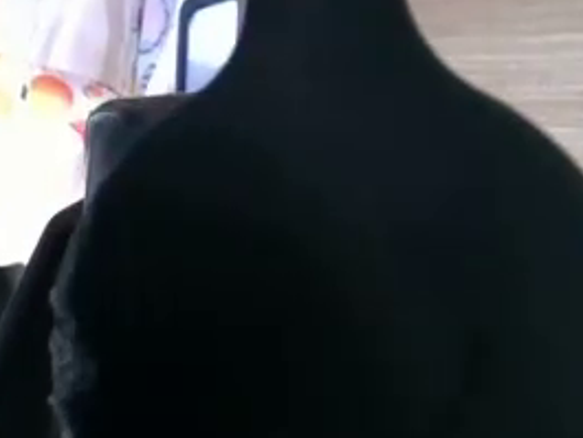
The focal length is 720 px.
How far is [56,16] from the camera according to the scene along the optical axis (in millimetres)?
681

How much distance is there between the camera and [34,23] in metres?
0.668

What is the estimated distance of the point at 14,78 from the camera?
591 millimetres

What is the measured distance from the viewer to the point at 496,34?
0.427m

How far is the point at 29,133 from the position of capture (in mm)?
615

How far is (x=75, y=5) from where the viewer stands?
27.17 inches

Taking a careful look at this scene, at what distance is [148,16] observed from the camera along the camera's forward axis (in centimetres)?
68.7

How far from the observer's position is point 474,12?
440mm
